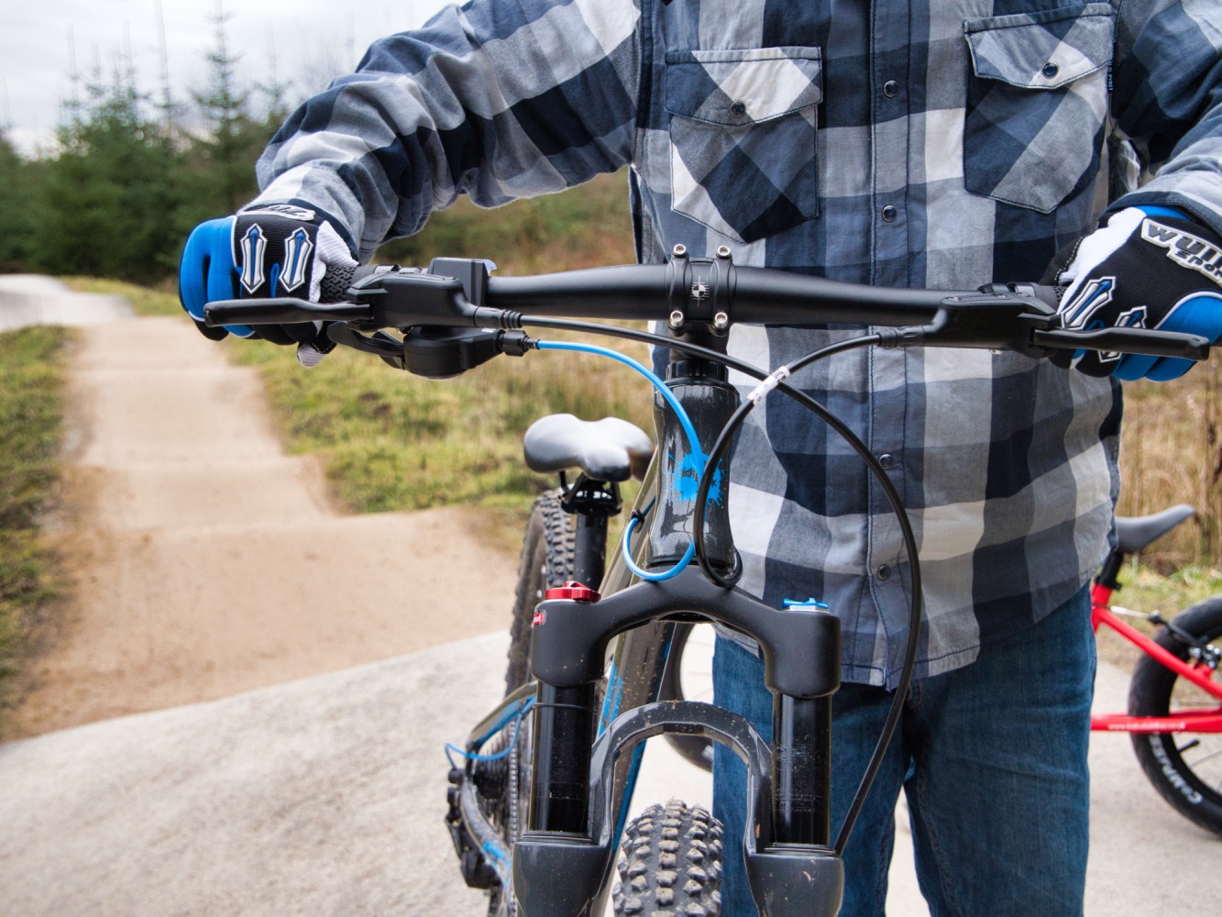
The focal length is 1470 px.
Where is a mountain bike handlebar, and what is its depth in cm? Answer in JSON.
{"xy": [703, 301], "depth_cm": 95.6}
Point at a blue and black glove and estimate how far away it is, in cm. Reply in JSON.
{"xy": [263, 270], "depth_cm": 100.0}
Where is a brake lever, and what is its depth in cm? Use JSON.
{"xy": [1127, 341], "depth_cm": 87.3}
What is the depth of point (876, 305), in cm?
94.2
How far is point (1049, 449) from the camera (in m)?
1.257
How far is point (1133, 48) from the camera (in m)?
1.180
